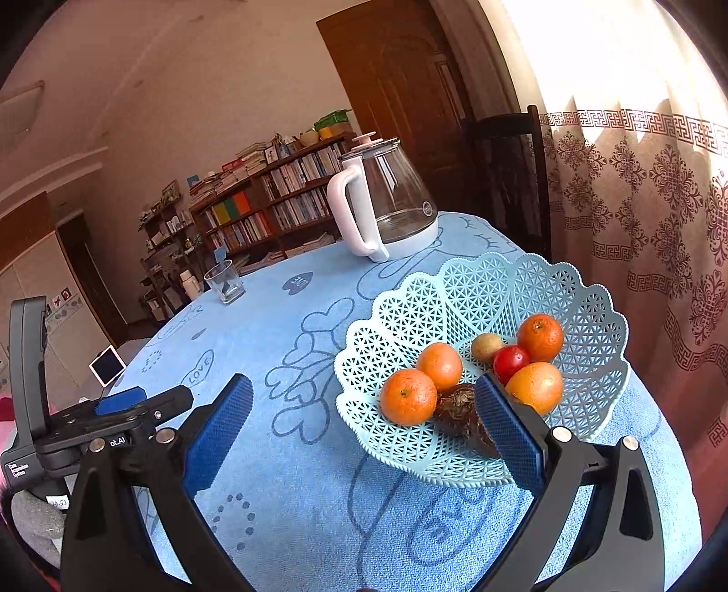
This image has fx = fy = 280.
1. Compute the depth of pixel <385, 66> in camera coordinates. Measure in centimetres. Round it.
approx. 144 centimetres
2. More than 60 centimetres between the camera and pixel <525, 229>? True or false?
true
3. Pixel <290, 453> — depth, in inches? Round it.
approx. 8 inches
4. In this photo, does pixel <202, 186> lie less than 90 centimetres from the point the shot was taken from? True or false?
false
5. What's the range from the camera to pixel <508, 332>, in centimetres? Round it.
approx. 23 centimetres
